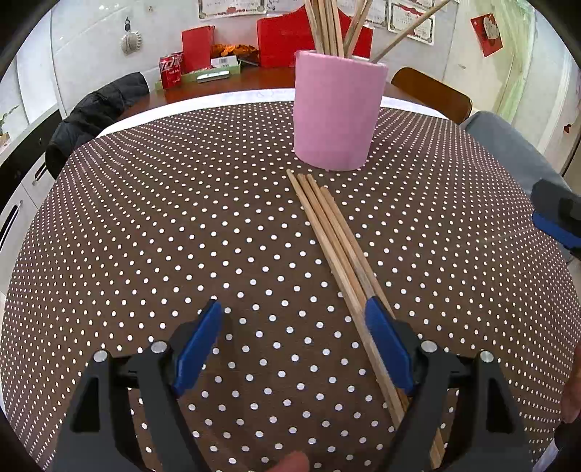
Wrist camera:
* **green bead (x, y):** Not in view
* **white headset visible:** No
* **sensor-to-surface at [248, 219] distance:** 16.4 centimeters
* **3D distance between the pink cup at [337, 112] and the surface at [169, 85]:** 61.6 centimeters
